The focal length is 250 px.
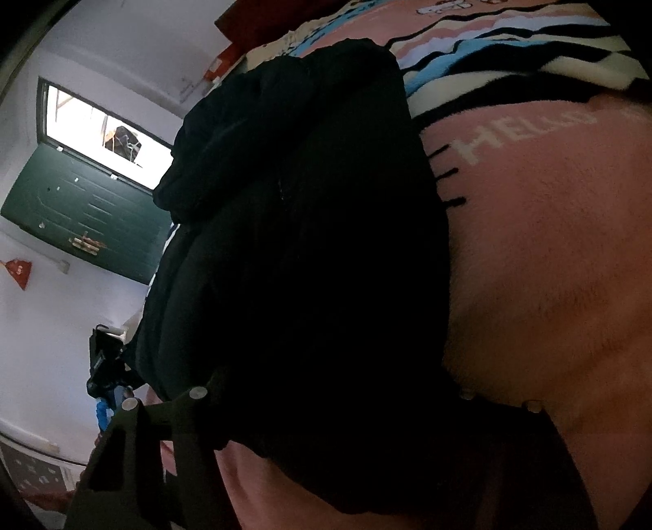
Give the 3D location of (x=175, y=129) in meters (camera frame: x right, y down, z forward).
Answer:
(-0.970, -0.919, 1.135)

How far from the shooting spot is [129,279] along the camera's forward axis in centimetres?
163.5

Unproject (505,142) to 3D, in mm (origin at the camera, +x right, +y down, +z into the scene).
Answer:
(85, -67, 89)

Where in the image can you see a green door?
[85,220]

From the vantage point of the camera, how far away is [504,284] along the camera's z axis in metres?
0.08

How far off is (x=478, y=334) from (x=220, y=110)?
0.32 meters

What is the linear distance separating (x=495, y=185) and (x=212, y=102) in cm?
31.9

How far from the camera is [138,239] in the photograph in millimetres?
1633

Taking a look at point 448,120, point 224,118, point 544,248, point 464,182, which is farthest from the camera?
point 224,118

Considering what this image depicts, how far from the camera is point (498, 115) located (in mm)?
99

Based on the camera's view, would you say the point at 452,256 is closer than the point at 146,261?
Yes

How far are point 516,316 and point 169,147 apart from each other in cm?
187.9

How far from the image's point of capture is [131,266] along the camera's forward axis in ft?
5.16

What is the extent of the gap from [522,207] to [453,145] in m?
0.06

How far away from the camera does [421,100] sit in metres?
0.16

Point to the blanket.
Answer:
[549, 244]

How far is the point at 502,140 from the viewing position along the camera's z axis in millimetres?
90

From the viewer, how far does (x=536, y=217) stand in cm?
7.4

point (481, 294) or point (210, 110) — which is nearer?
point (481, 294)
